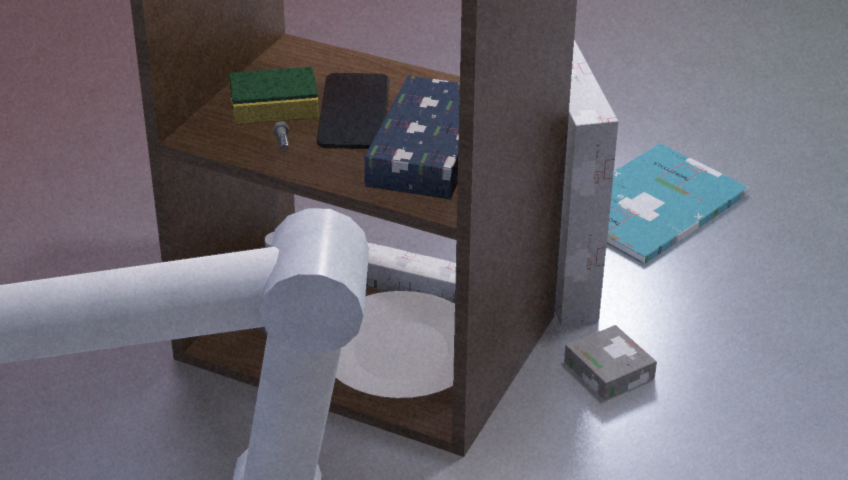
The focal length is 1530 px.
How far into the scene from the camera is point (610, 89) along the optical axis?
94.62 inches

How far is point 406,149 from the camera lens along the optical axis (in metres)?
1.610

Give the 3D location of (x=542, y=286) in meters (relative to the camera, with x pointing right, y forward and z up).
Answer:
(0.144, 1.861, -0.056)

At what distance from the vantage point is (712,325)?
193.7cm

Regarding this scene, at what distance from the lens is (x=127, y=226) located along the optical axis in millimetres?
2102

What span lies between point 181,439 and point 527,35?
0.619m

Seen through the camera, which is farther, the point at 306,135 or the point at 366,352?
the point at 366,352

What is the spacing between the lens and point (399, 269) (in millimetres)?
1938

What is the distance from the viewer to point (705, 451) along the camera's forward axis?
175.5cm

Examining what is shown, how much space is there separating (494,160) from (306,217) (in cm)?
32.2

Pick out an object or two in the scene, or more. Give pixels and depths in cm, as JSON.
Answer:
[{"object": "box", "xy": [418, 141], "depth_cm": 162.2}, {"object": "sponge", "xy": [274, 95], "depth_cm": 170.7}]

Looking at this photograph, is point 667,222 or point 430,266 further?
point 667,222

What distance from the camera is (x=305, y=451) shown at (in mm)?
1383

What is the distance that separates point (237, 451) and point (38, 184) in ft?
2.082

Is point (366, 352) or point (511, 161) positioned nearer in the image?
point (511, 161)

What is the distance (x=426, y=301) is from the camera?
6.323ft

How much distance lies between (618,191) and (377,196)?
63.5 centimetres

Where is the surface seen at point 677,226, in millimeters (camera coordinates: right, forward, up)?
(346, 2088, 18)
